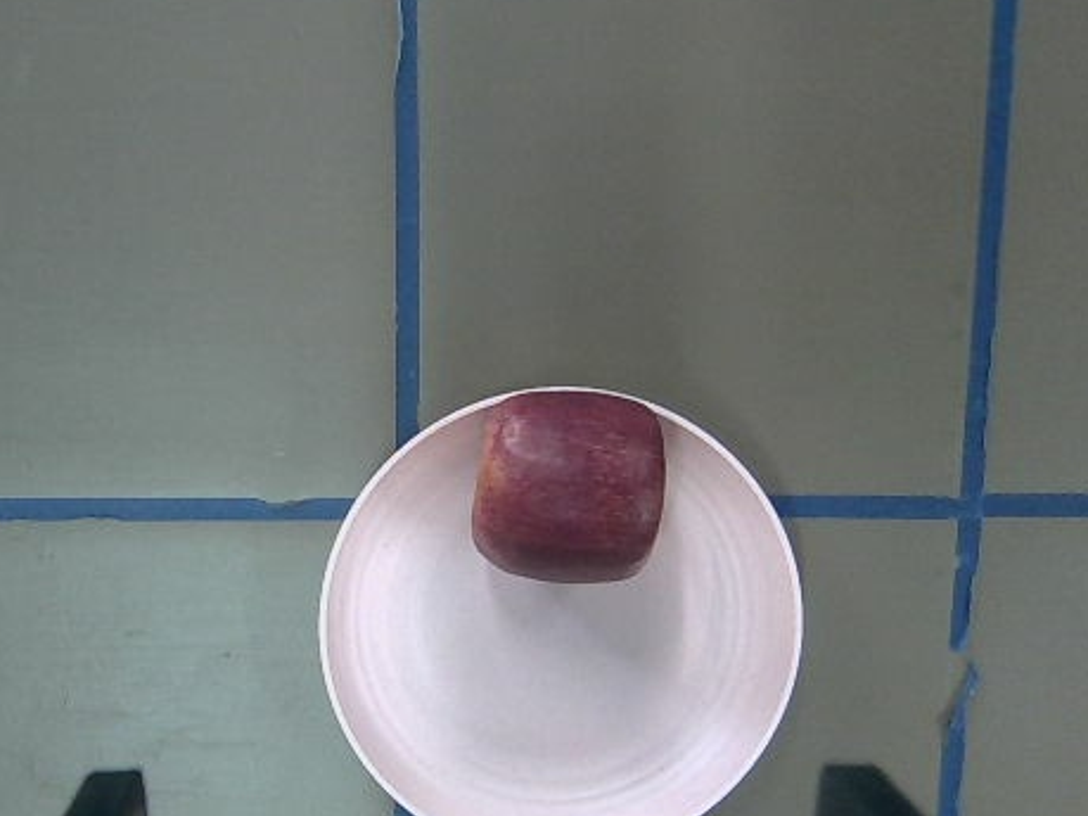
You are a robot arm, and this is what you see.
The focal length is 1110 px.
Question: the apple located at (572, 463) broader than 3 cm
Answer: yes

Question: Out of the plate located at (551, 722) and the apple located at (572, 463), which one is the farther away?
Answer: plate

Question: Say how far the apple located at (572, 463) is from the plate located at (551, 722). [centimetres] Leave out the unit.
Answer: 13.7

